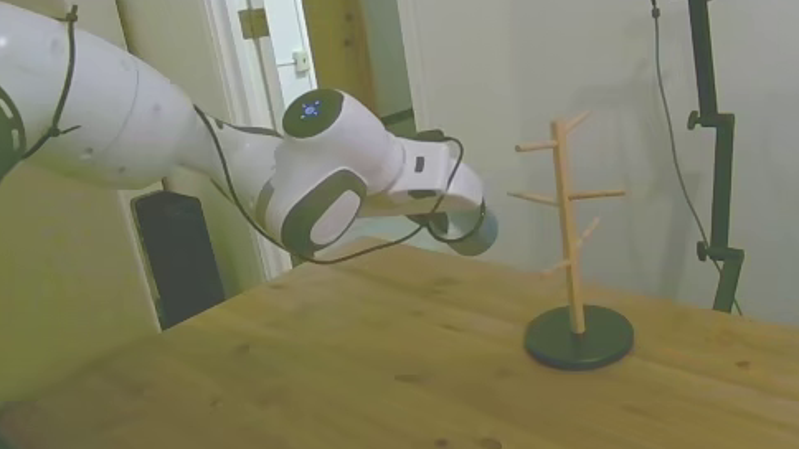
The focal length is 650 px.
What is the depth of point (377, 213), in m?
0.881
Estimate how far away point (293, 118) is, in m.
0.681
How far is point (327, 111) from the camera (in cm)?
67.3
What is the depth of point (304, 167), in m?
0.678
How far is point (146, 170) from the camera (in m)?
0.532
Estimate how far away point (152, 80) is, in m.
0.527
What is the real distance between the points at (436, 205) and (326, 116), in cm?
22.8
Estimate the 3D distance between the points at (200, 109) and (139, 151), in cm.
17.1
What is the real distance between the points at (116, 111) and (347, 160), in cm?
24.7
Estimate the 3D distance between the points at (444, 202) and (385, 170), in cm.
11.4
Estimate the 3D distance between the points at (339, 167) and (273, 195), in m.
0.075
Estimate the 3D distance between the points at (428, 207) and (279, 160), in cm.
22.8
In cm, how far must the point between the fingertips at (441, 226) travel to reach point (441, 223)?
3.3
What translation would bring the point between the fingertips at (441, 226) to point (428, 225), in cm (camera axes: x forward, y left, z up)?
-3.5, 1.8, 0.6
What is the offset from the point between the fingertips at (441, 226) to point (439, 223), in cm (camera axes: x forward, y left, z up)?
-4.1, 0.1, 0.9
